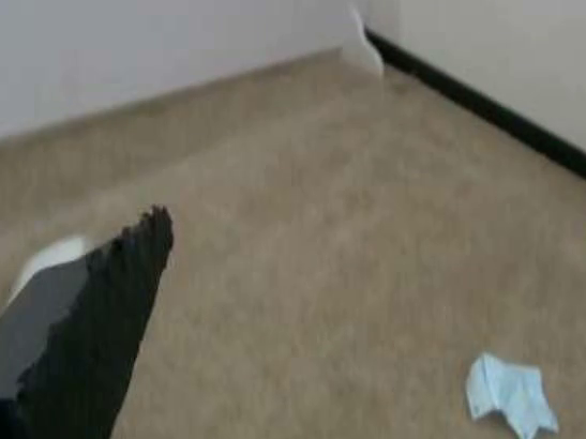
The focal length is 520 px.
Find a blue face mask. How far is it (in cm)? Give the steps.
Position in the image: (511, 395)
Endpoints: (468, 373), (557, 422)
Span in the image = √((557 − 468)² + (422 − 373)²) = 102 px
True span ≈ 12.4 cm
Distance = focal length × true span / span in the image = 520 × 12.4 / 102 = 63.2 cm
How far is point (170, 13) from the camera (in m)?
0.93
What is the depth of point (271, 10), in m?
1.14
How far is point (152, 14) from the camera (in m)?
0.90
